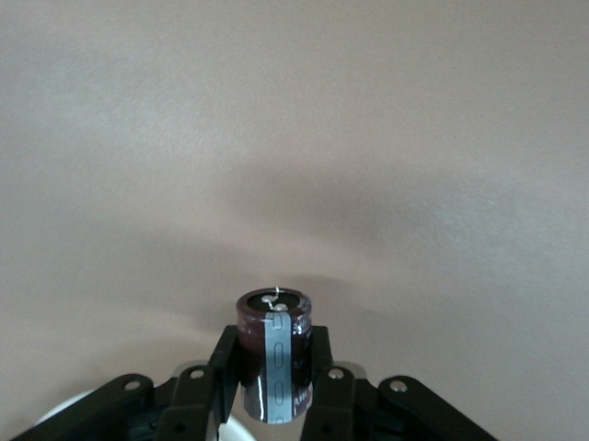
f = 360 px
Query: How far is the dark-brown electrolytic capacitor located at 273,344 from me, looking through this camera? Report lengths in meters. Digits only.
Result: 0.129
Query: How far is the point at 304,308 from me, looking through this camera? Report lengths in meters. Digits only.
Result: 0.137
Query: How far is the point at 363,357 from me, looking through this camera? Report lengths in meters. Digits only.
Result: 0.204
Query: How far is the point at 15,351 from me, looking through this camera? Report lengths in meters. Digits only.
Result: 0.199
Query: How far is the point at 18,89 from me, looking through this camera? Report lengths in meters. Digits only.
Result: 0.176
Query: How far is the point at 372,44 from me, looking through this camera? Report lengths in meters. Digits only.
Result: 0.176
